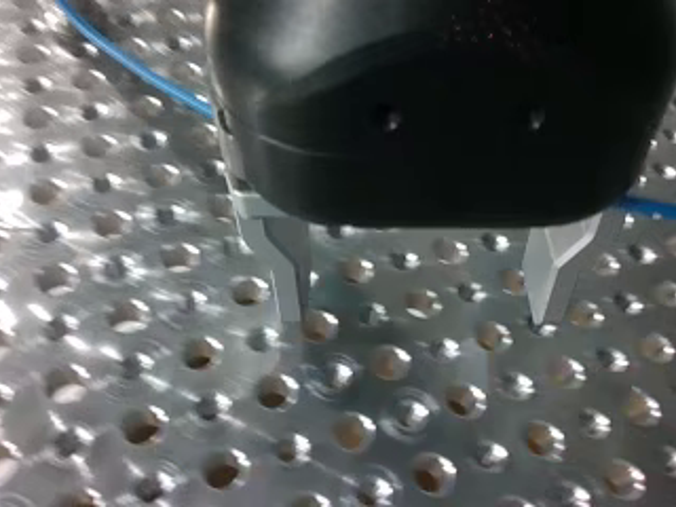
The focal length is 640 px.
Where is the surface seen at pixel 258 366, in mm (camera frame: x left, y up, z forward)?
(18, -26, 150)

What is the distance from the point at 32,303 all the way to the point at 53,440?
0.114 ft

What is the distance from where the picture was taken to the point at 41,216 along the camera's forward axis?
0.169 metres

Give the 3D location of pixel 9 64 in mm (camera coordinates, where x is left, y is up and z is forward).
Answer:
(98, 56, 200)

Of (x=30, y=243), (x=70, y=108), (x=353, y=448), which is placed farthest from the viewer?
(x=70, y=108)

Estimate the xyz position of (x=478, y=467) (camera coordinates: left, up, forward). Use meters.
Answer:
(-0.032, -0.048, 0.142)

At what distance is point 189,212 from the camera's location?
17.5 cm

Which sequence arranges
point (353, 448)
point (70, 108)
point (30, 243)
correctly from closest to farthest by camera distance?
point (353, 448), point (30, 243), point (70, 108)

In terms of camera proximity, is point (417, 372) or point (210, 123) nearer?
point (417, 372)

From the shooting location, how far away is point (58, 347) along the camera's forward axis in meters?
0.148

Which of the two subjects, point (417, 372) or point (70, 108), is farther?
point (70, 108)

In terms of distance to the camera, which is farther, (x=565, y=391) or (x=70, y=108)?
(x=70, y=108)

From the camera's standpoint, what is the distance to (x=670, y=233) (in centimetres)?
19.2

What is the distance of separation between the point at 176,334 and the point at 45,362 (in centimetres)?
2.8

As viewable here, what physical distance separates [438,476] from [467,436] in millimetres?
12

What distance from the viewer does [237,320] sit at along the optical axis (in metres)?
0.157

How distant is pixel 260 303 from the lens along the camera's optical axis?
16.1cm

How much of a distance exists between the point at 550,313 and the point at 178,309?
0.092 meters

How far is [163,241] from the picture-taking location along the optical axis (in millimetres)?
168

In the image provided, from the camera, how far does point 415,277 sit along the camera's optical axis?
17.1 centimetres

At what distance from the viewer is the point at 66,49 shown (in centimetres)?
20.7

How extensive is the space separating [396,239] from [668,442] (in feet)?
0.280

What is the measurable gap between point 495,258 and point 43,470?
12.1cm
